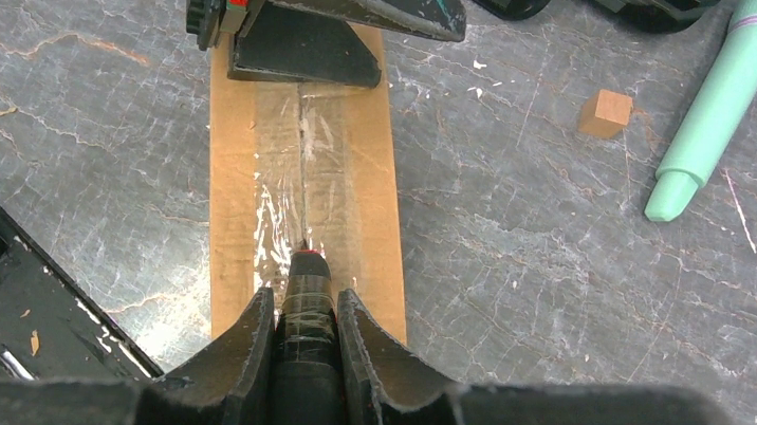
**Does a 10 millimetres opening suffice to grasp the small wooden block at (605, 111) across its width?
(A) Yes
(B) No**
B

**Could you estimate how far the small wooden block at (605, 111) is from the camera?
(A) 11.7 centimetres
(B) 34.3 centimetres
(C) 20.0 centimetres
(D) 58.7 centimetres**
B

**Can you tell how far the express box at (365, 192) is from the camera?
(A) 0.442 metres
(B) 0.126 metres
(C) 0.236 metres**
C

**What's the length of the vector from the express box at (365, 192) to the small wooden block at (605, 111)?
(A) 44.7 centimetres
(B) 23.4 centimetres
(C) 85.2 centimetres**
B

